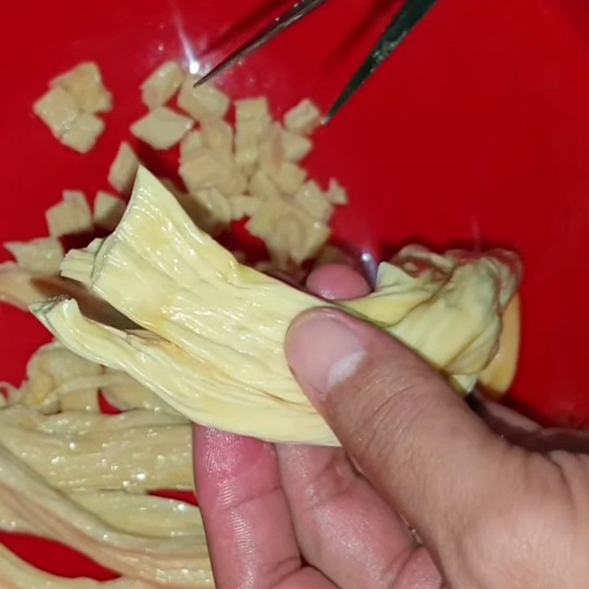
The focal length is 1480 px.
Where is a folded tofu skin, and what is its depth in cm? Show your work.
Location: (255, 314)
Edges: (34, 307), (517, 333)
Span in the image = √((517 - 34)² + (333 - 307)²) = 484 px
True span ≈ 11.5 cm
Depth = focal length × true span / span in the image = 1480 × 11.5 / 484 = 35.2 cm
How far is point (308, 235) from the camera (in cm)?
45.1
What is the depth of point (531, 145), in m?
0.422
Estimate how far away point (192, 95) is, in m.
0.447
